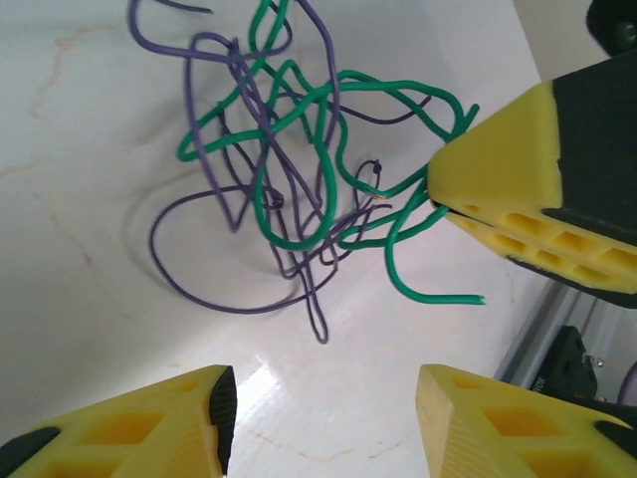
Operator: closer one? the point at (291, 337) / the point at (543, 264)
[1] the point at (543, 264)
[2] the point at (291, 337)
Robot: [1]
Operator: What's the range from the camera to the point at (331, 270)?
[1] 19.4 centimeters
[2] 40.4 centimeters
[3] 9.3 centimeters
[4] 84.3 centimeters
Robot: [1]
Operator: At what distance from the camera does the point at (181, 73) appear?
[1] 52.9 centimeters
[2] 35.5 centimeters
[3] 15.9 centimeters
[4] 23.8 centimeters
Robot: [3]
